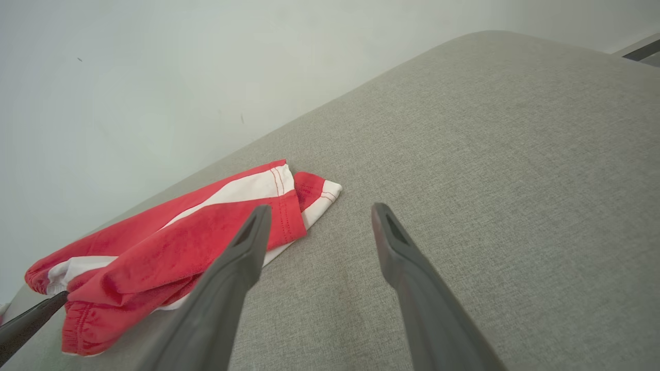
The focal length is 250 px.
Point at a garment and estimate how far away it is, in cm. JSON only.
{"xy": [129, 269], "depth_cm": 19.8}
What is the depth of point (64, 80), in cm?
46.9
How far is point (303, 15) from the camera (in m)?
0.47
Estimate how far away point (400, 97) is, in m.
0.31
